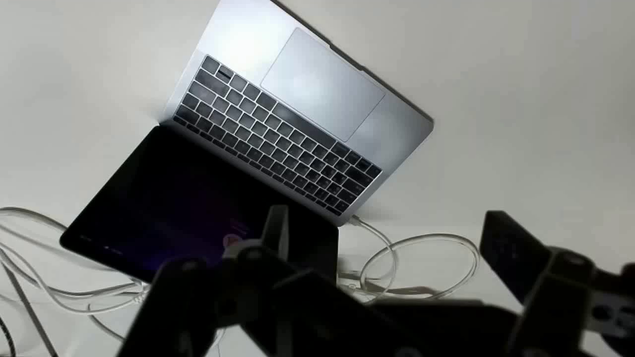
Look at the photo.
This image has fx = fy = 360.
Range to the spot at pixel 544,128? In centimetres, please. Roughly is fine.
Roughly 49cm.

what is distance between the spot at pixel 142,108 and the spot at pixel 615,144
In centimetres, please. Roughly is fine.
Around 64cm, point to point.

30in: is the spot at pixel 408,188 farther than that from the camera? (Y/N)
N

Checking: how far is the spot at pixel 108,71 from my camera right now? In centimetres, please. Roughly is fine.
Looks like 45cm.

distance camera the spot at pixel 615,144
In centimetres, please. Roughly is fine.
That's 51cm.

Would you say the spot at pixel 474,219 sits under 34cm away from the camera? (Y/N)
N

